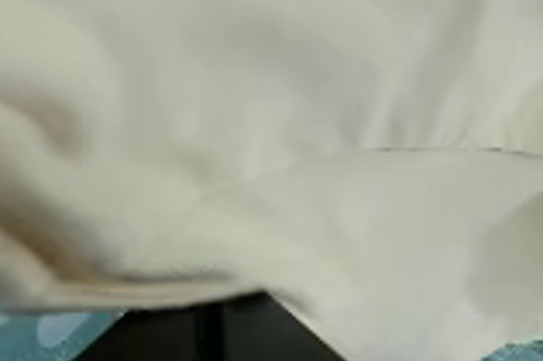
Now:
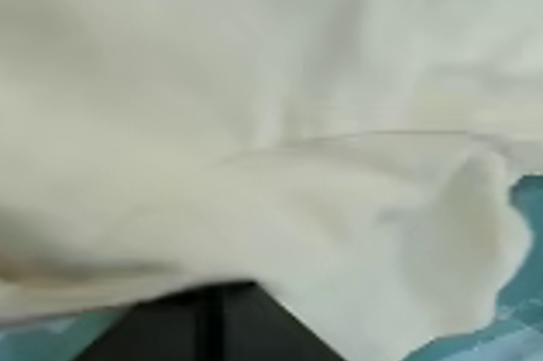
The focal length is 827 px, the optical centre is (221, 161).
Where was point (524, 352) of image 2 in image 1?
out of view
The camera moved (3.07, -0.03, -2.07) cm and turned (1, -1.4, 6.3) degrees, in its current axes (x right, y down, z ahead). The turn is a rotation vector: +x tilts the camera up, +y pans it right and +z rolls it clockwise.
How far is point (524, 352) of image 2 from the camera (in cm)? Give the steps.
Match in image 1: out of view, so can't triangulate
Depth by eye ≈ 44.4 cm
